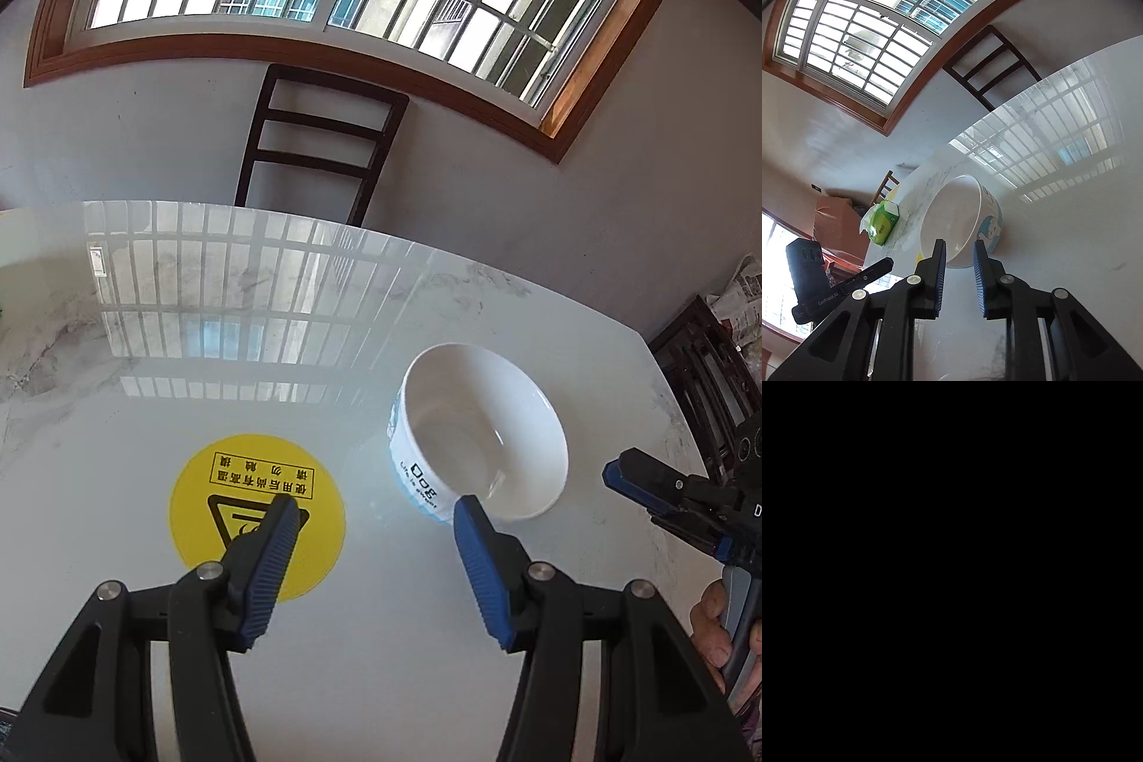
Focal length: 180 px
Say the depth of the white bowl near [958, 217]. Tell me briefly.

Approximately 0.25 m.

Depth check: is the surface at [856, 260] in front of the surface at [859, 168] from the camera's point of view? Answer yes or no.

No.

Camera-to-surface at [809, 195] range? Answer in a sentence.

Its depth is about 2.41 m.

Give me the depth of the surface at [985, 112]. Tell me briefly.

Approximately 0.97 m.

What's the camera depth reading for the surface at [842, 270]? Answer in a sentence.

It's 2.34 m away.

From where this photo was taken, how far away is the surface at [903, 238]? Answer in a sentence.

I'd estimate 0.45 m.

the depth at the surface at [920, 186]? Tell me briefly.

0.51 m or so.

